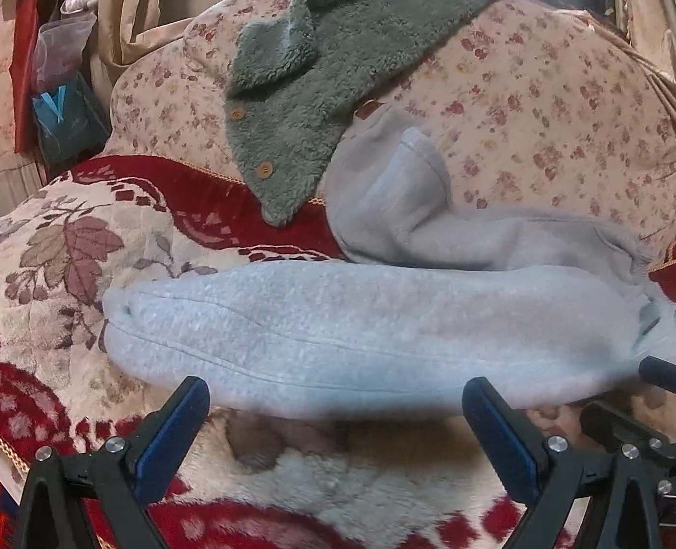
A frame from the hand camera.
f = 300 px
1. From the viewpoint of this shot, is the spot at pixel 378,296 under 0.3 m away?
yep
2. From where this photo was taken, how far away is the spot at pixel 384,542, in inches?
5 in
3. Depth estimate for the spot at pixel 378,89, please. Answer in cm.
43 cm
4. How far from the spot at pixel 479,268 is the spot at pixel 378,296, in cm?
14 cm
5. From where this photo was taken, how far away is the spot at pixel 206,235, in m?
0.43 m
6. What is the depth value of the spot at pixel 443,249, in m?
0.30 m
